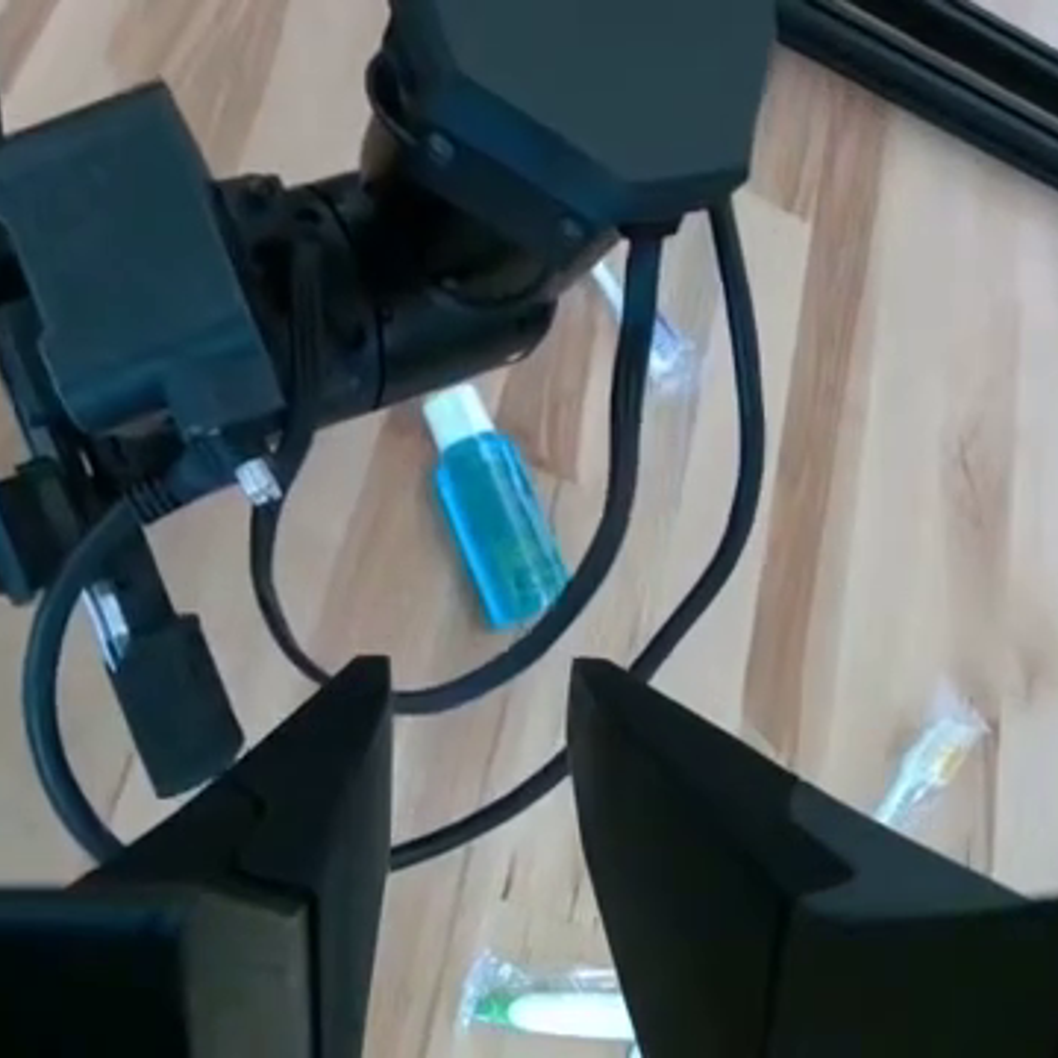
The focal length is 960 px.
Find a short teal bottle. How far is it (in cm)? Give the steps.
Location: (486, 489)
Edges: (450, 521), (532, 488)
Span in pixels = sqrt((532 - 450)^2 + (521 - 488)^2) = 88 px
Physical span ≈ 3.3 cm
Distance from the camera = focal length * physical span / span in pixels = 960 * 3.3 / 88 = 36.0 cm
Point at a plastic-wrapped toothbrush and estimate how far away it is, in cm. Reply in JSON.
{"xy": [674, 351], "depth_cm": 42.0}
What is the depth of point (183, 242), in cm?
14.5
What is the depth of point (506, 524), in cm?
35.2
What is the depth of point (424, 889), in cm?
32.6
